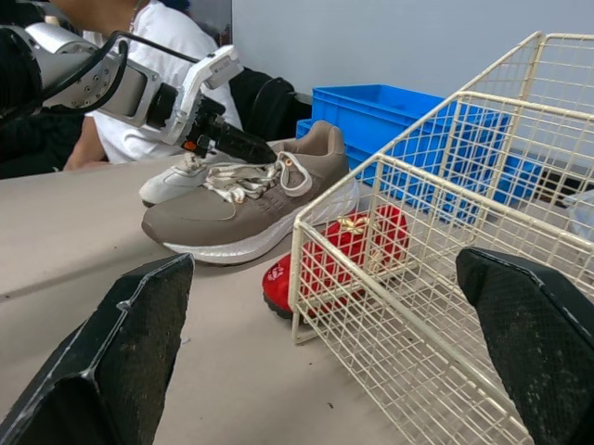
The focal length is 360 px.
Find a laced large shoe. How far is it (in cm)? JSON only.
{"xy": [229, 222], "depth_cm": 34.7}
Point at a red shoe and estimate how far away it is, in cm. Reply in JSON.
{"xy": [347, 232], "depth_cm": 31.5}
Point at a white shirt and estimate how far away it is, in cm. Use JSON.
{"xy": [160, 23], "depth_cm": 82.3}
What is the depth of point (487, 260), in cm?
8.7
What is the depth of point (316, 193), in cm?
40.4
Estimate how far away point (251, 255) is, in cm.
36.9
